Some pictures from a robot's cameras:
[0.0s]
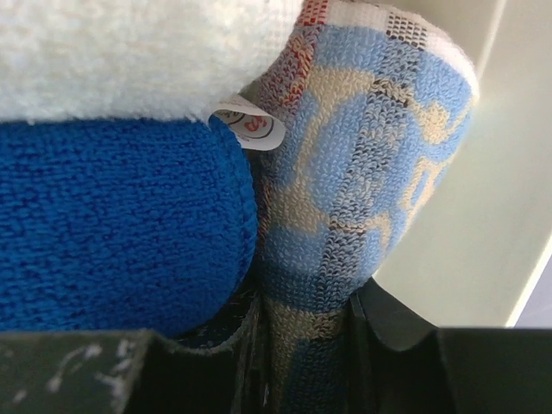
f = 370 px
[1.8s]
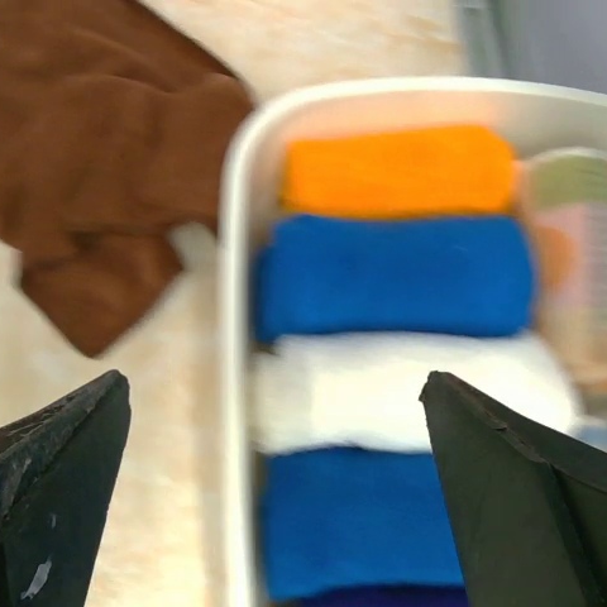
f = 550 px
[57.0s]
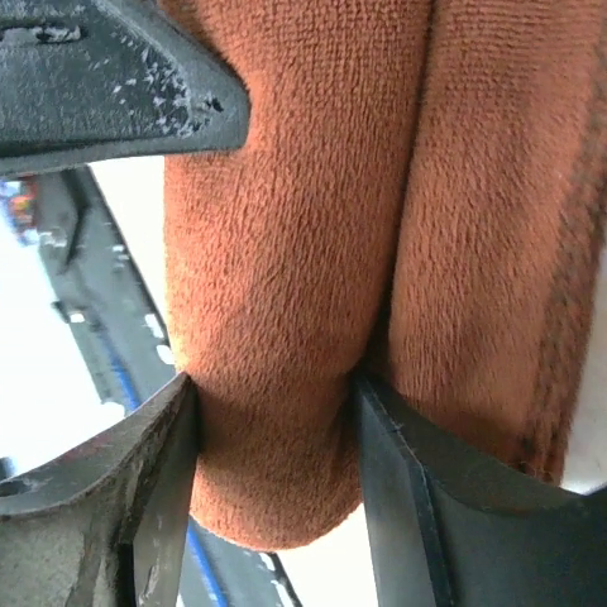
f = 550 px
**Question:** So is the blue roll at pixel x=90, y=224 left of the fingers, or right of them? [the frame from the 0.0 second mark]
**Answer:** left

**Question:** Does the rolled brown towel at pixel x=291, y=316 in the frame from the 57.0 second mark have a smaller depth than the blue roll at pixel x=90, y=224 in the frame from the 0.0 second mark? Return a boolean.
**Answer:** False

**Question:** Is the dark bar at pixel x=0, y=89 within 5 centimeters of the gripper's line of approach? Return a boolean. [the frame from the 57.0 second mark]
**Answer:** False

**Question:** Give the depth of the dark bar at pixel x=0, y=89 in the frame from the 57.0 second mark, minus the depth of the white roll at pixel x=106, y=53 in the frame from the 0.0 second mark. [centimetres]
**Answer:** 5.4

